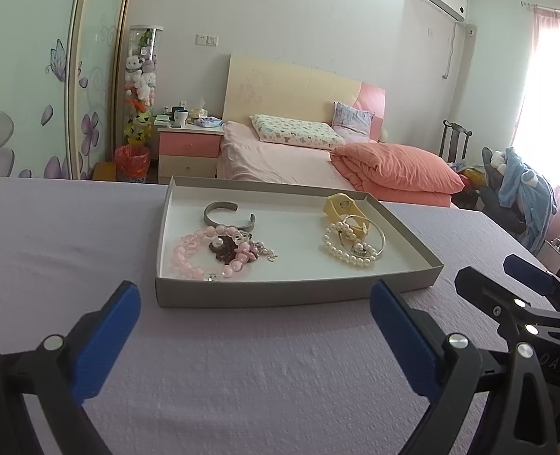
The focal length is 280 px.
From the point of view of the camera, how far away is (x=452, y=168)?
2.310 m

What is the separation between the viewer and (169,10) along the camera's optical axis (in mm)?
1515

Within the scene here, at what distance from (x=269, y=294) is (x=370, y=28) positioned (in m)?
2.738

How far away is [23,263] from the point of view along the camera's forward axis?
198mm

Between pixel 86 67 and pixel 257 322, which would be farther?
pixel 86 67

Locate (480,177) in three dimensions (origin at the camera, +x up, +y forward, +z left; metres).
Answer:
(0.397, 1.998, -1.805)

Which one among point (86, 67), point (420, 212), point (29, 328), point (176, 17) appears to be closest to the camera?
point (29, 328)

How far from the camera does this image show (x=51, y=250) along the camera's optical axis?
23.0 centimetres

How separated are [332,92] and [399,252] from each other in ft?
7.213

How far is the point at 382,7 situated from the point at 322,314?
2880 mm

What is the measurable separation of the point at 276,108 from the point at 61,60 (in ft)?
5.457

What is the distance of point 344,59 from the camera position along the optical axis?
2.135 m

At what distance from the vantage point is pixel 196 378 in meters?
0.175

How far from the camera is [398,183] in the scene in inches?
52.09

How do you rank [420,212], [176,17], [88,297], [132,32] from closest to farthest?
[88,297] → [420,212] → [132,32] → [176,17]

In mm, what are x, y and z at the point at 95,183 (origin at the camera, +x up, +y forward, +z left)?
(65, 369, 290)

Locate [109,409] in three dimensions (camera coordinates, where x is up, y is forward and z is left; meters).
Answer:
(-0.125, 0.131, 0.109)

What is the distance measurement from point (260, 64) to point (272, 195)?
193.7 cm

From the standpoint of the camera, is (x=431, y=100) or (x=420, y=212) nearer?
(x=420, y=212)

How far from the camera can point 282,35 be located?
1.886 m

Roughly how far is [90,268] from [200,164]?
181.7 centimetres

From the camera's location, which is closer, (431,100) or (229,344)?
(229,344)

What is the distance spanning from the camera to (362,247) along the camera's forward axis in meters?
0.359
